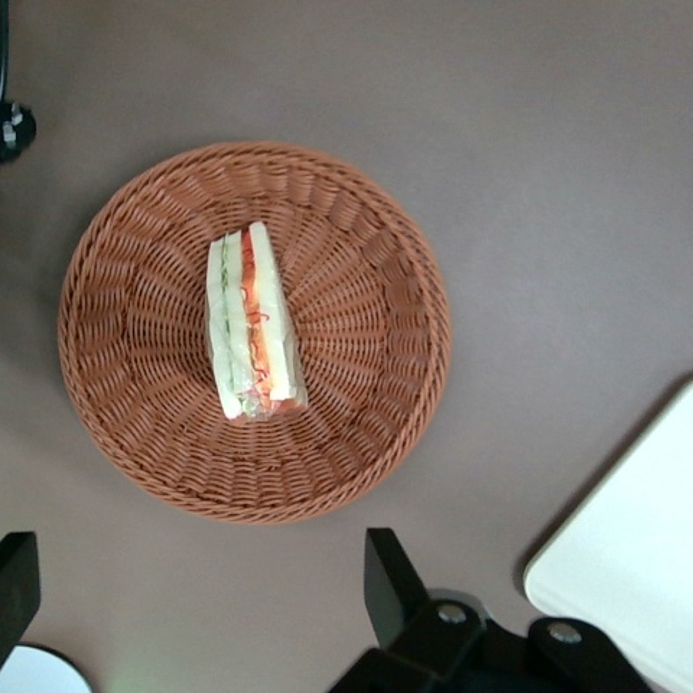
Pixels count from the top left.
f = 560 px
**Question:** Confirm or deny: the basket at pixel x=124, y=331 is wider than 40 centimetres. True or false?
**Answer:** False.

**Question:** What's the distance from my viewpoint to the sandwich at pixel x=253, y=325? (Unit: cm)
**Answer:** Looks like 37.9 centimetres.

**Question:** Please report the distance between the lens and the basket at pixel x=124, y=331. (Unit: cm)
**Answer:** Estimated at 46.8 centimetres.

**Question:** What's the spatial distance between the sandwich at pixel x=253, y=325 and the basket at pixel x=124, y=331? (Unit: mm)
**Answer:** The distance is about 142 millimetres.

